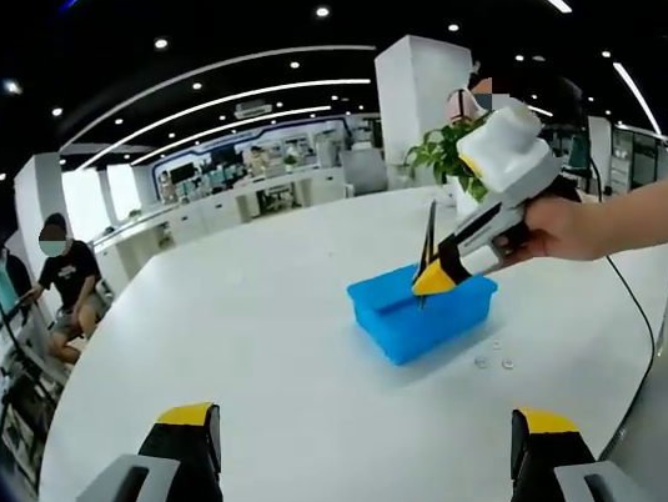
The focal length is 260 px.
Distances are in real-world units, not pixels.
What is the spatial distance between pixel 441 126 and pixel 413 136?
0.36 meters

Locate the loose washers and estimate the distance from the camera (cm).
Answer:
(505,362), 23.5 cm

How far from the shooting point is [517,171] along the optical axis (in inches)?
6.12

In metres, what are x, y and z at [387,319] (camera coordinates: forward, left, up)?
(0.350, -0.074, -0.094)

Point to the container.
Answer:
[420,319]

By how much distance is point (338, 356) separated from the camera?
306 mm

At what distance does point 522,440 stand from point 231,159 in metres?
5.41

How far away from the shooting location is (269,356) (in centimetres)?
32.4

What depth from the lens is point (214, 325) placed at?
415 millimetres

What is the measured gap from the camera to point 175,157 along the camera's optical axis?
182.36 inches

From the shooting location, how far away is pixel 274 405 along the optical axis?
9.77 inches

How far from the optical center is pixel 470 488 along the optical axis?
0.399 ft

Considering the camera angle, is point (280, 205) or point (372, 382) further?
point (280, 205)

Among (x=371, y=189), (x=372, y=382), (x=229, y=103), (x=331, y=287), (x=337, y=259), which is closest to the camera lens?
(x=372, y=382)

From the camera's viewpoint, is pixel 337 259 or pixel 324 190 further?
pixel 324 190

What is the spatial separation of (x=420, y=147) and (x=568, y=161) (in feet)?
4.52

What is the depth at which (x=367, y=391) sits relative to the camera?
0.25 m

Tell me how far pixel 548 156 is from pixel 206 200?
2634 mm

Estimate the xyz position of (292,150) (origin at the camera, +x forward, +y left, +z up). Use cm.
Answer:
(509.6, 87.9, 206.6)
